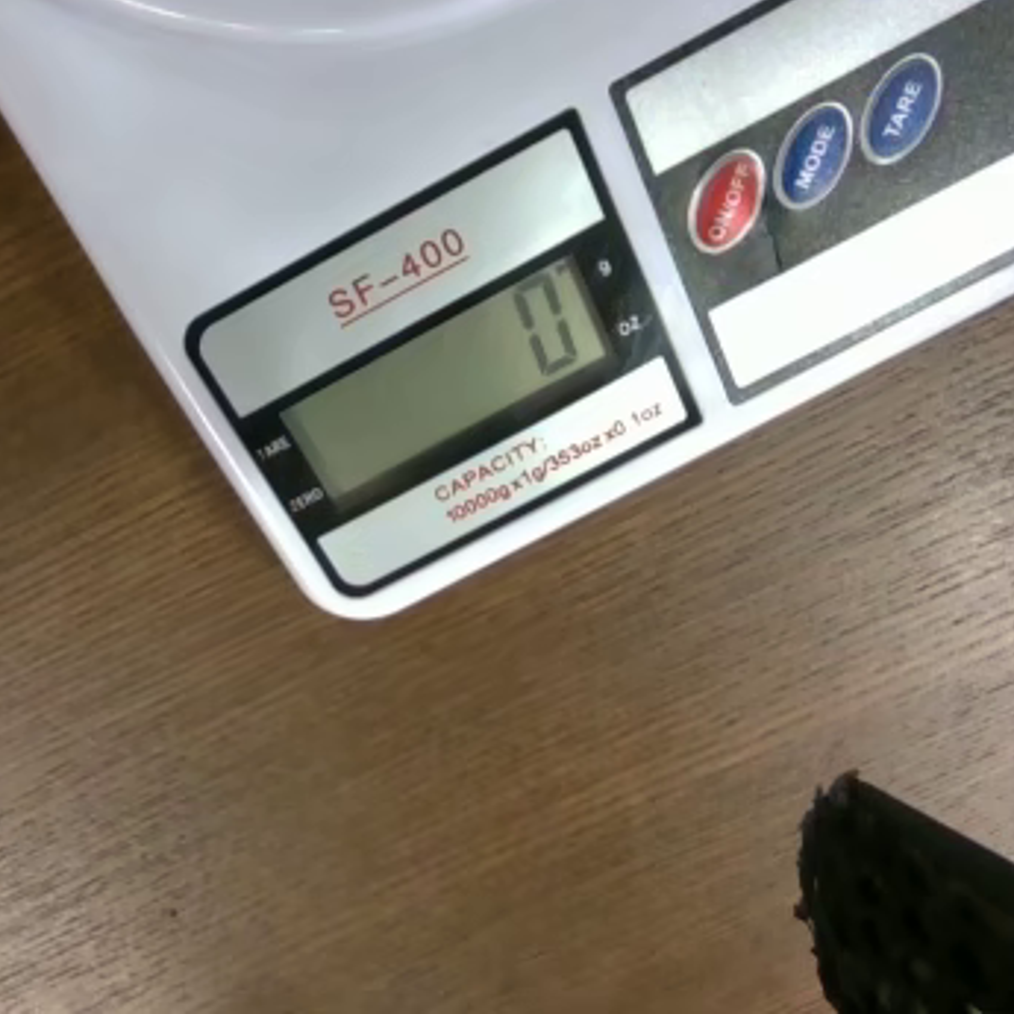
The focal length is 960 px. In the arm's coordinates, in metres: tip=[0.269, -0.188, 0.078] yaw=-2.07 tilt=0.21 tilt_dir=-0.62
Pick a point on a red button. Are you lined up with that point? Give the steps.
Red button: pixel (730, 192)
Going straight down, the gripper lands at: (358, 579)
Gap right in the image ≈ 0.057 m
Gap up in the image ≈ 0.065 m
Image right, in the arm's axes = (cos(yaw), sin(yaw)) = (cos(-2.07), sin(-2.07)) = (-0.479, -0.878)
Image up, in the arm's axes = (-sin(yaw), cos(yaw)) = (0.878, -0.479)
Move = gap right × image right + gap up × image up = 0.057 × (-0.479, -0.878) + 0.065 × (0.878, -0.479) = (0.030, -0.081) m
Goal = tip + move = (0.269, -0.188) + (0.030, -0.081) = (0.299, -0.269) m
Distance to move = √(0.030² + (-0.081)²) = 0.086 m
Lined up (within 0.02 m)? 0.086 ≥ 0.02, so no
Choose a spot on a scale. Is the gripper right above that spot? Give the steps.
Scale: pixel (512, 207)
Going straight down, the gripper lands at: (358, 579)
Gap right in the image ≈ 0.023 m
Gap up in the image ≈ 0.063 m
Image right, in the arm's axes = (cos(yaw), sin(yaw)) = (cos(-2.07), sin(-2.07)) = (-0.479, -0.878)
Image up, in the arm's axes = (-sin(yaw), cos(yaw)) = (0.878, -0.479)
Move = gap right × image right + gap up × image up = 0.023 × (-0.479, -0.878) + 0.063 × (0.878, -0.479) = (0.044, -0.050) m
Goal = tip + move = (0.269, -0.188) + (0.044, -0.050) = (0.313, -0.238) m
Distance to move = √(0.044² + (-0.050)²) = 0.067 m
Lined up (within 0.02 m)? 0.067 ≥ 0.02, so no
